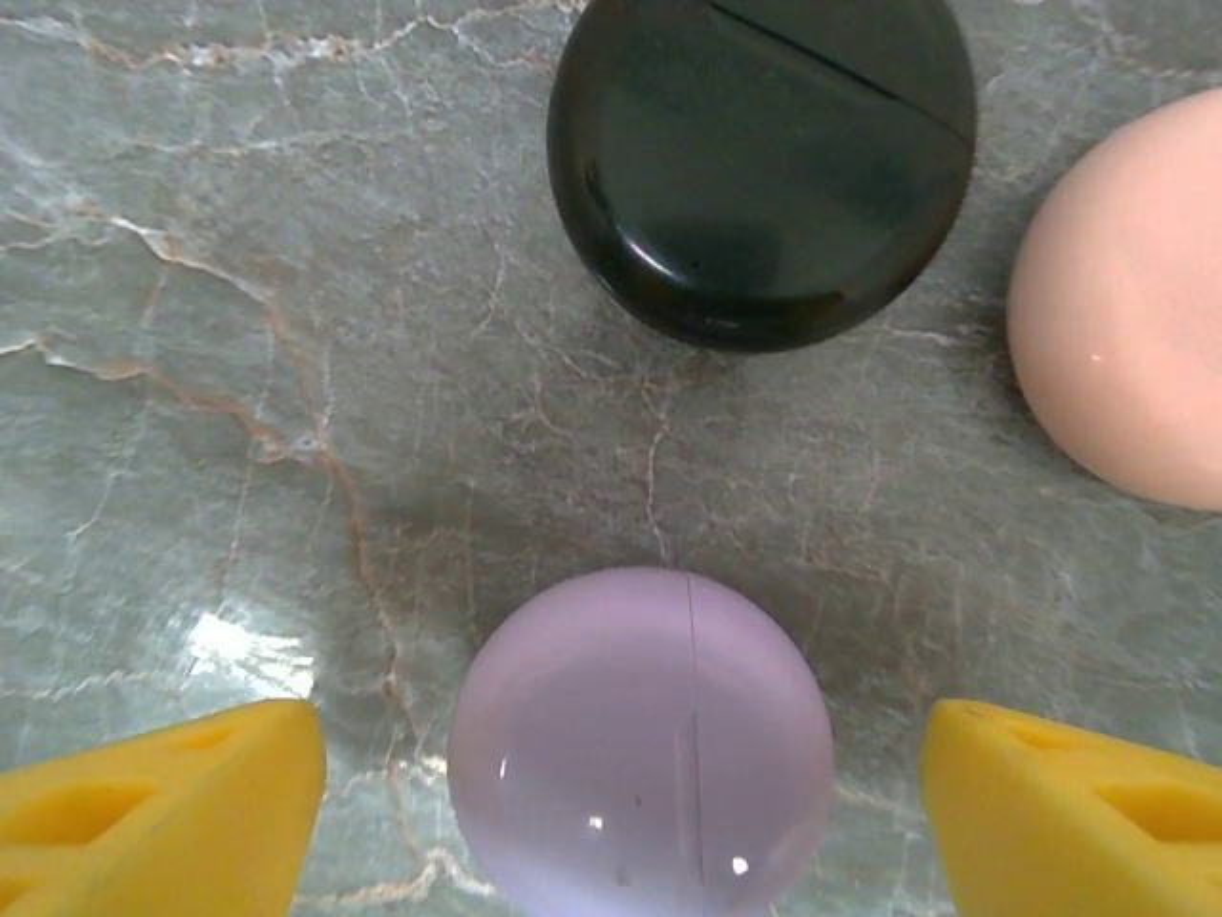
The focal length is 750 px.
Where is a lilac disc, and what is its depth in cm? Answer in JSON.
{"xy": [642, 730], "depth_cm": 8.4}
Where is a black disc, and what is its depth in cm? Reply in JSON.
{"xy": [760, 157], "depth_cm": 8.0}
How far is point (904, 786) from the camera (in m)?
0.109
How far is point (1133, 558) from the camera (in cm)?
10.4
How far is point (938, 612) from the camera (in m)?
0.106
